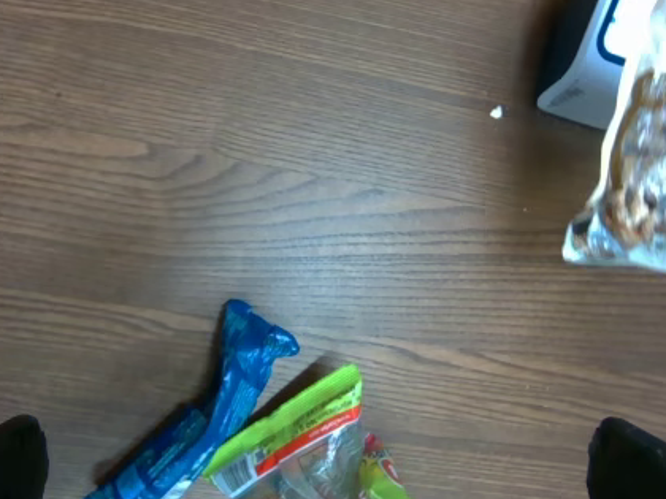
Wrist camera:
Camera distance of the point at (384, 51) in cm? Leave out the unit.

42.8

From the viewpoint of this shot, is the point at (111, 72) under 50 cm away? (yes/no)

yes

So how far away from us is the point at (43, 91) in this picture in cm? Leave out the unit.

36.9

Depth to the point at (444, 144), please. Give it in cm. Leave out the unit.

43.5

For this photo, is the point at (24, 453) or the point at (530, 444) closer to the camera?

point at (24, 453)

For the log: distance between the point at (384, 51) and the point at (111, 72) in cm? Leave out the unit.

21.5

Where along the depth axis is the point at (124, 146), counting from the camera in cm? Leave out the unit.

37.9

